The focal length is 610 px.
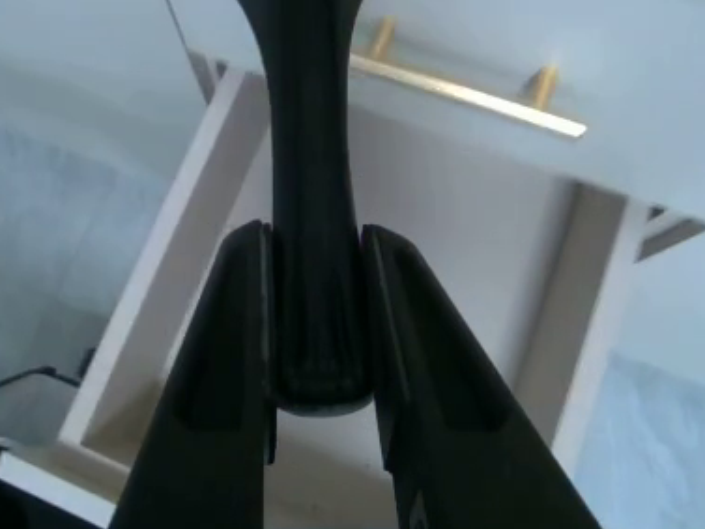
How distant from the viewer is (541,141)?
42.7cm

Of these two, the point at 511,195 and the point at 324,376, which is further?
the point at 511,195

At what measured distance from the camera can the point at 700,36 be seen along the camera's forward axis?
29.1cm

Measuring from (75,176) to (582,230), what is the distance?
87.0 cm

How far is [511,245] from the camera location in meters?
0.648

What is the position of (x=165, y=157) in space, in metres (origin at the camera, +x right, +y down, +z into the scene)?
(-0.239, -0.136, 0.754)

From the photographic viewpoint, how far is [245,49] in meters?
0.426

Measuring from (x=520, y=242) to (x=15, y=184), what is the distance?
905mm

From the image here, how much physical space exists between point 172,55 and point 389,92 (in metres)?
0.176

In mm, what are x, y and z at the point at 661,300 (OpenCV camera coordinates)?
(312, 36, 668)

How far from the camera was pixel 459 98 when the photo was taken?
38.9cm

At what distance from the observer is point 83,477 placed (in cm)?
44.8

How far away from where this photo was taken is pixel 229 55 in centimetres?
44.0

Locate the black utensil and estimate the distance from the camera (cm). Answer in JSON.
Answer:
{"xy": [303, 148], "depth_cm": 13.5}

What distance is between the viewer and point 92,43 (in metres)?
0.491

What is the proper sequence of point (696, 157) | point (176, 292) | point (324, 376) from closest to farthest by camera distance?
point (324, 376)
point (696, 157)
point (176, 292)

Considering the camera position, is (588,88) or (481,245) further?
(481,245)

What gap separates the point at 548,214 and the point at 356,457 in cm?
30.5
